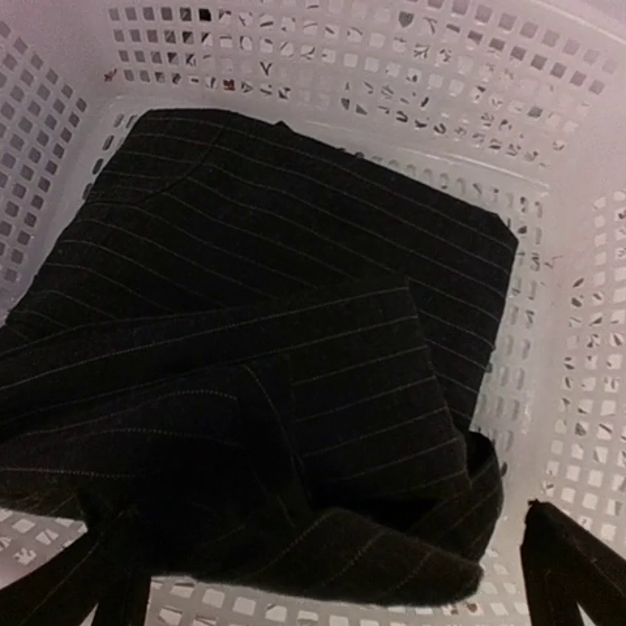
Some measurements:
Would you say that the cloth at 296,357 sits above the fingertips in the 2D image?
yes
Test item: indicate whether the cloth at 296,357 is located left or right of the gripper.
left
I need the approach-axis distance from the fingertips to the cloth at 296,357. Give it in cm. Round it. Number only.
7
